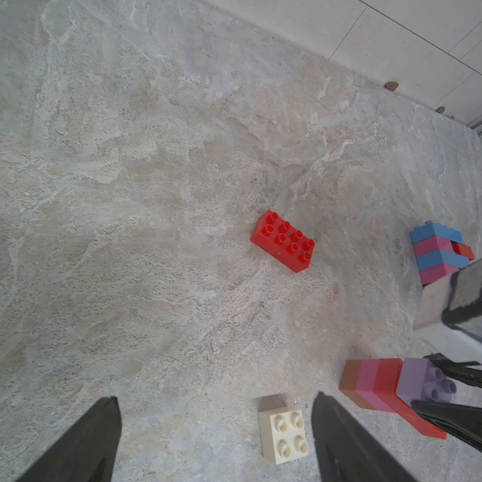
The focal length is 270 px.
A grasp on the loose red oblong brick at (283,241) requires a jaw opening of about 3.5 cm.
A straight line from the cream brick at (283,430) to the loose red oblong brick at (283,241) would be 14.9 cm long.
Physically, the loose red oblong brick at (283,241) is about 6.4 cm in length.
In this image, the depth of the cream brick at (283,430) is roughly 21.1 cm.
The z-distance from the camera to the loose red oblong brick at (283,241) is 26.0 cm.
